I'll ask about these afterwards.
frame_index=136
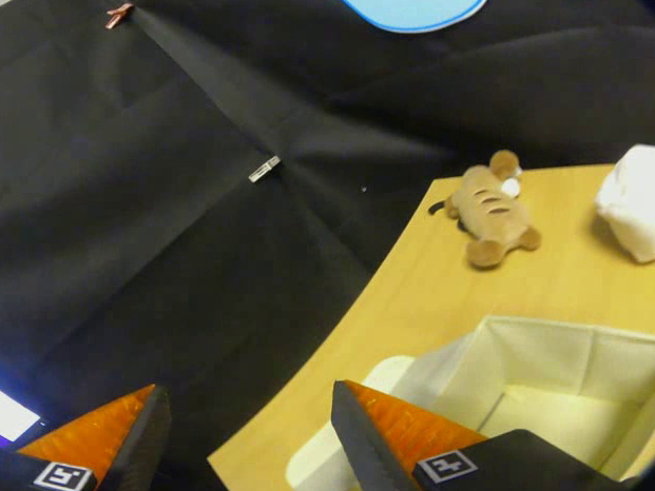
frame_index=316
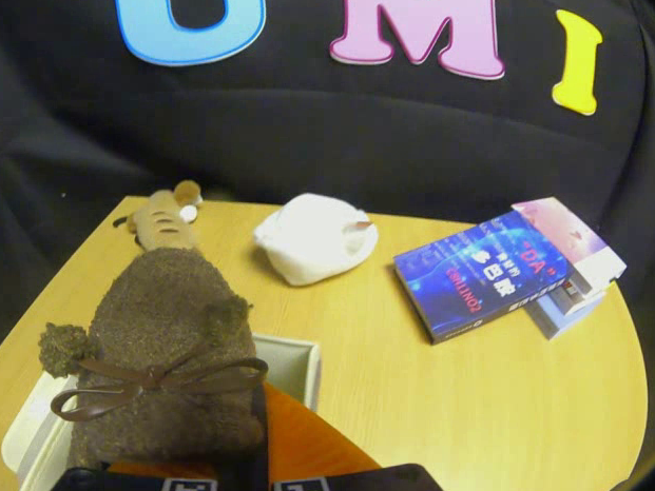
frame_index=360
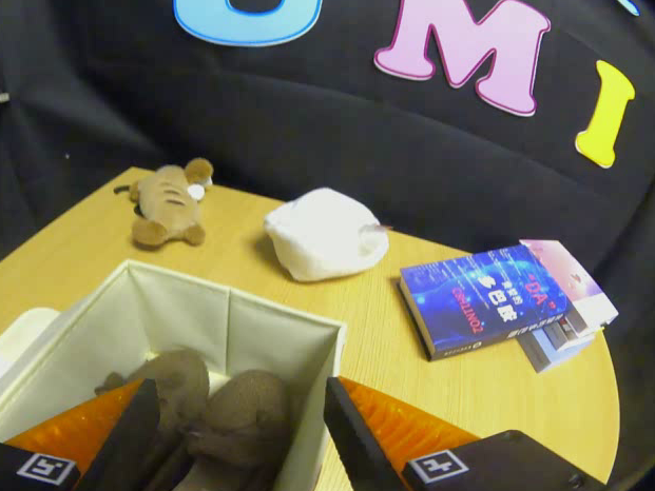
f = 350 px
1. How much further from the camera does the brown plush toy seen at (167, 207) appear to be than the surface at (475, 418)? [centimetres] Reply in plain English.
It's 13.2 centimeters deeper.
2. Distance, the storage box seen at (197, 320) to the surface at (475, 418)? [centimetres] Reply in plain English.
Around 37.2 centimeters, point to point.
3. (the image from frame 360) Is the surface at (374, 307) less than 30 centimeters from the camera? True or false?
False
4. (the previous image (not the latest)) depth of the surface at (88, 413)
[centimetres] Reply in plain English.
It's roughly 8.8 centimeters from the lens.
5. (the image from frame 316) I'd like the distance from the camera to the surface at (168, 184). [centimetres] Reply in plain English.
I'd say 74.1 centimeters.
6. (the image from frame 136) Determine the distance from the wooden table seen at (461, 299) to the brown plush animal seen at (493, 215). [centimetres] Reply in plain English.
Best guess: 15.0 centimeters.
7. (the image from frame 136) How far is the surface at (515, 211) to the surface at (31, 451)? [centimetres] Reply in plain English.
My estimate is 57.5 centimeters.
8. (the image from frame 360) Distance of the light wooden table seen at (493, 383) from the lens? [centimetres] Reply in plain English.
About 41.8 centimeters from the camera.
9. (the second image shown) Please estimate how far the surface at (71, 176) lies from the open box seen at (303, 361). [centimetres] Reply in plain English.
Around 81.1 centimeters, point to point.
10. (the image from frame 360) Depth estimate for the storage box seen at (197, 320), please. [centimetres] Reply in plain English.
Approximately 26.7 centimeters.
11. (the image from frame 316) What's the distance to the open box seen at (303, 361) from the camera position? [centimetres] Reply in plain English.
It's 25.8 centimeters away.
